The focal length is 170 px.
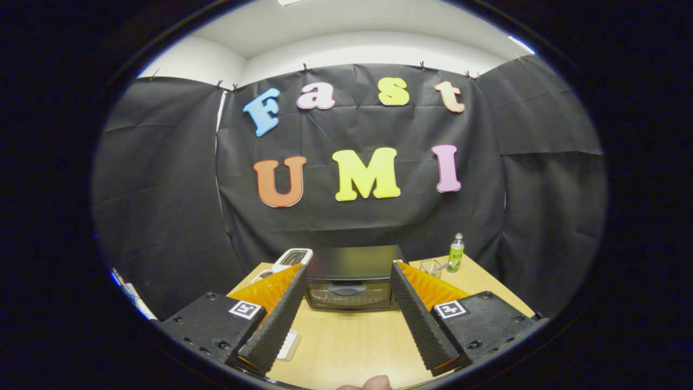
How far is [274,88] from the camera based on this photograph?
903mm

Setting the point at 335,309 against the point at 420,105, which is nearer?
the point at 335,309

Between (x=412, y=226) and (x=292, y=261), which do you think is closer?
(x=292, y=261)

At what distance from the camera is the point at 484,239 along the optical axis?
3.036ft

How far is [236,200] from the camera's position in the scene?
0.937m

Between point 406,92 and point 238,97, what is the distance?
1.243m

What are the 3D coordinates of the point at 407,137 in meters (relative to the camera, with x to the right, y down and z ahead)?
(0.328, -0.405, 0.932)

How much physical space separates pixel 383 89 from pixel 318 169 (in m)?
0.723

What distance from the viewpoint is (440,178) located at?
36.73 inches

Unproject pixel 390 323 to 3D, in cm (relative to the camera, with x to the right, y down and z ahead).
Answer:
(12.7, 46.9, 40.6)

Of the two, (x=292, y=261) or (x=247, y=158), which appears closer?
(x=292, y=261)

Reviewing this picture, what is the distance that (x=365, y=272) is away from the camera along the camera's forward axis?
48.1cm

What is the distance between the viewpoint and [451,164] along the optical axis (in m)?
0.918

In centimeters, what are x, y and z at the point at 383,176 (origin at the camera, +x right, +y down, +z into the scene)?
(17.6, -13.6, 96.2)

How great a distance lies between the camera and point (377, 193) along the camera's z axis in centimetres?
96.7

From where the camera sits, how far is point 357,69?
88.8 cm

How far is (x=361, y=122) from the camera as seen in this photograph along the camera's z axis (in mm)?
927

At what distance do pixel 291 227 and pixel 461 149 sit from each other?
117.2cm

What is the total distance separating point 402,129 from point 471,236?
0.918 meters

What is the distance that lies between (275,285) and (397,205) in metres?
0.917

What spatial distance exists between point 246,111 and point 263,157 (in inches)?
18.54
